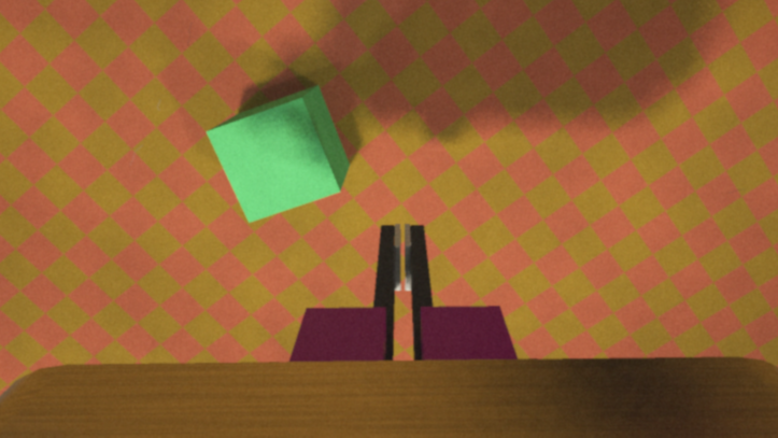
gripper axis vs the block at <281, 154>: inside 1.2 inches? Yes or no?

no

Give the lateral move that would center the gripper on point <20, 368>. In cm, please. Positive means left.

17.7

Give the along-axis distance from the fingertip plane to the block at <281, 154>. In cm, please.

3.8

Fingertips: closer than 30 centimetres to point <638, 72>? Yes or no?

yes

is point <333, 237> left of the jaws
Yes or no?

yes

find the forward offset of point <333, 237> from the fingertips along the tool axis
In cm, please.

7.2

